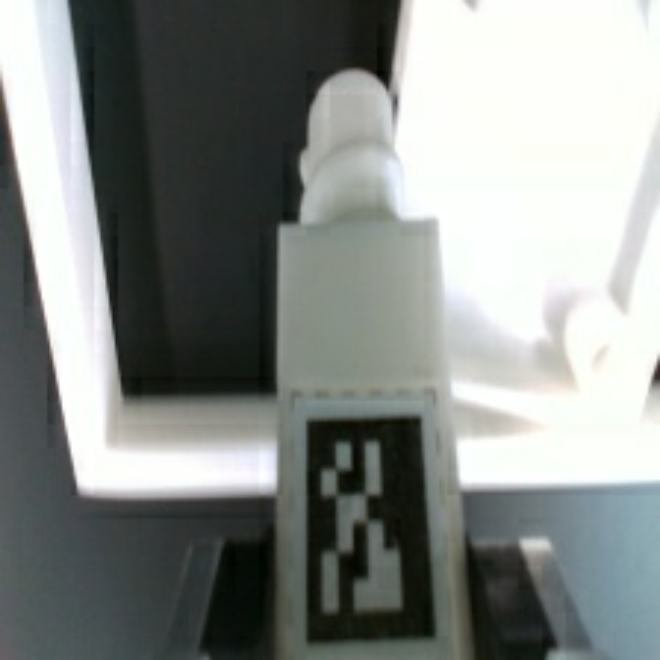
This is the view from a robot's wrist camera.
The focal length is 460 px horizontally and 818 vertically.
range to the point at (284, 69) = 250 mm
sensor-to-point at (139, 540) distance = 349 mm
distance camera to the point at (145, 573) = 359 mm
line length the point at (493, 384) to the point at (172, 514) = 231 mm
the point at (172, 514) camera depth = 342 mm
